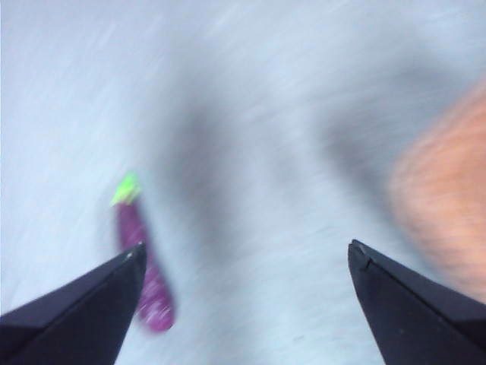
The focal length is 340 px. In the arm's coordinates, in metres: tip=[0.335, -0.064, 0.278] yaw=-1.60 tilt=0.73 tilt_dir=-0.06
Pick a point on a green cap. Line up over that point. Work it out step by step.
Green cap: pixel (127, 190)
Where the gripper would land: (243, 294)
Gap right in the picture ≈ -0.140 m
Gap up in the picture ≈ 0.119 m
Picture right, in the arm's axes = (cos(yaw), sin(yaw)) = (cos(-1.60), sin(-1.60)) = (-0.029, -1.000)
Picture up, in the arm's axes = (-sin(yaw), cos(yaw)) = (1.000, -0.029)
Move = gap right × picture right + gap up × picture up = -0.140 × (-0.029, -1.000) + 0.119 × (1.000, -0.029) = (0.123, 0.137) m
Goal = tip + move = (0.335, -0.064) + (0.123, 0.137) = (0.458, 0.073) m
Length of the move = √(0.123² + 0.137²) = 0.184 m
Lined up already (within 0.02 m)? 0.184 ≥ 0.02, so no
